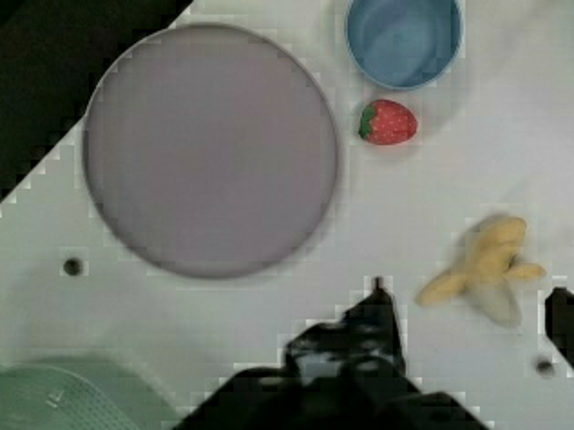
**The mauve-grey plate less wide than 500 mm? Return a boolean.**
true

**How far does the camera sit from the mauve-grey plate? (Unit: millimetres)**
roughly 569 mm

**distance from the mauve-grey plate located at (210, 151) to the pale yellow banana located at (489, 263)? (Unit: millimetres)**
roughly 308 mm

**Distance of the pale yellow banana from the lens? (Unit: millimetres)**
roughly 576 mm

